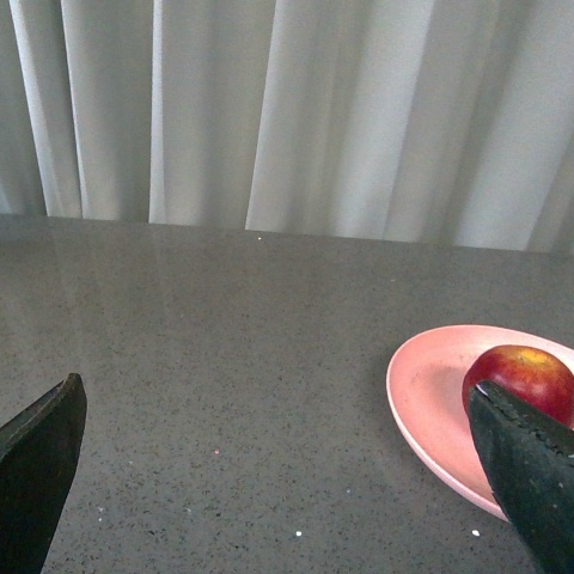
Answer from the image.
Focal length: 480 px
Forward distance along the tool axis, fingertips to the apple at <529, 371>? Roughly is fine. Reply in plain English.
The apple at <529, 371> is 0.20 m ahead.
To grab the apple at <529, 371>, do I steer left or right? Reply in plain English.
Right, judging by the image.
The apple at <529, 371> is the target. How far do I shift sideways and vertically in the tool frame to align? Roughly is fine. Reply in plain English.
Move the gripper 0.22 m right and 0.16 m down.
